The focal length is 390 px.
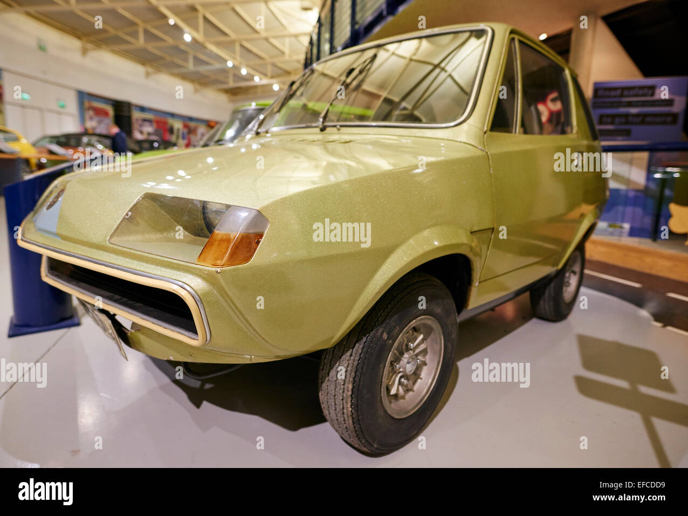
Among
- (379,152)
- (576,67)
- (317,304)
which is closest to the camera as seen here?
(317,304)

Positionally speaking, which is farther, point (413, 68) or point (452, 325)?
point (413, 68)

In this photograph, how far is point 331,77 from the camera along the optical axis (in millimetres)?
2539

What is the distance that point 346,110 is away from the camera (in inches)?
91.1

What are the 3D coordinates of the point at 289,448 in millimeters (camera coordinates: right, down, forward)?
(-232, 807, 1663)

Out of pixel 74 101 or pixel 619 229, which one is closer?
pixel 619 229

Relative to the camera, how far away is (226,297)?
1078 mm

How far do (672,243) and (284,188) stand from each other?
509cm

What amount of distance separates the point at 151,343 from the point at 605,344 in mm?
2947

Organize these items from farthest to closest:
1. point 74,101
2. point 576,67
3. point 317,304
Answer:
point 74,101 > point 576,67 > point 317,304

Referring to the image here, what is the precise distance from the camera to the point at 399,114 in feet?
6.79

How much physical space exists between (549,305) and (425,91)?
6.51 ft

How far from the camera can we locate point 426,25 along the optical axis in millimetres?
5867

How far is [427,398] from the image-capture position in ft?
5.84

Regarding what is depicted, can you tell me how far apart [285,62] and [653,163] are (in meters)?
18.9

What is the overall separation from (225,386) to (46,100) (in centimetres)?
1738

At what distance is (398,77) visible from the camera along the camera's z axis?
221 centimetres

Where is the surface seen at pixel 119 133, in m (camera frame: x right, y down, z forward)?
(-1.85, -1.03, 3.25)

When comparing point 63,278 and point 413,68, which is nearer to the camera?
point 63,278

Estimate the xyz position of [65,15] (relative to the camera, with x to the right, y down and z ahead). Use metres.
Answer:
(-9.72, -8.47, 13.69)

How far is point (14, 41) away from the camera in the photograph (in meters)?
13.0

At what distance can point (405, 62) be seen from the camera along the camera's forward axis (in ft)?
7.35

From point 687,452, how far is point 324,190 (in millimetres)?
1933
